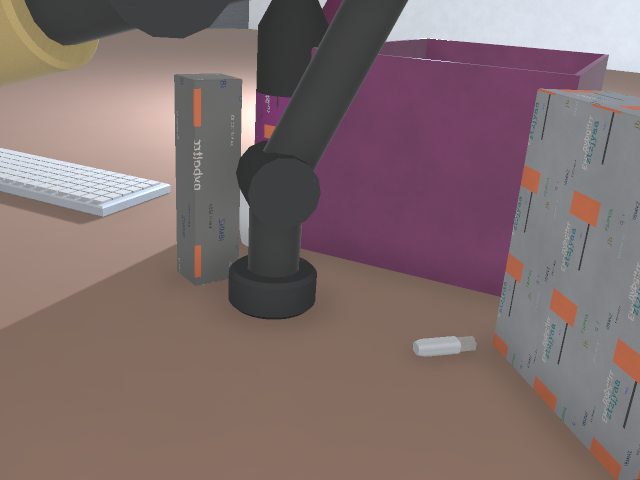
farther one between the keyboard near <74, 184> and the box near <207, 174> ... the keyboard
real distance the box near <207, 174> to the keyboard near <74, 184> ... 342 mm
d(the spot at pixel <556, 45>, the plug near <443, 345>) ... 3464 mm
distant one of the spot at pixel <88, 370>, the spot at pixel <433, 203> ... the spot at pixel <433, 203>
